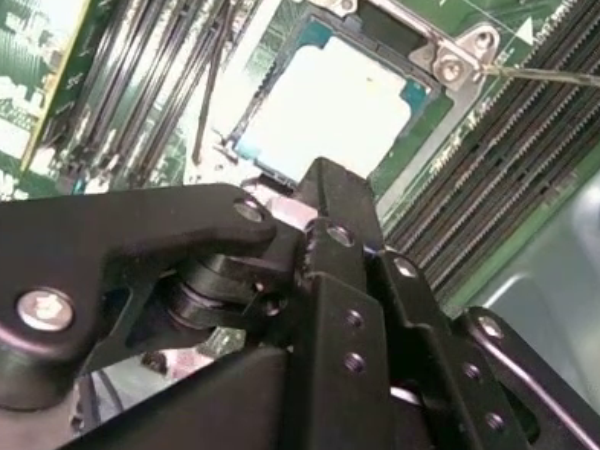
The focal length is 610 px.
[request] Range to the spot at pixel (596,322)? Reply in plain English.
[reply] The depth of the spot at pixel (596,322) is 0.18 m.
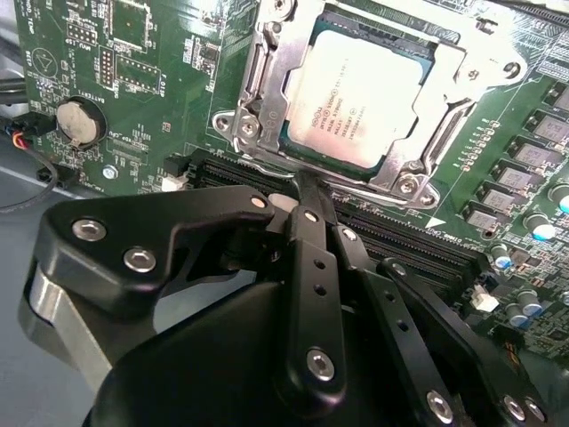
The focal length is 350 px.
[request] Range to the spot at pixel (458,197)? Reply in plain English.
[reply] The depth of the spot at pixel (458,197) is 0.15 m.
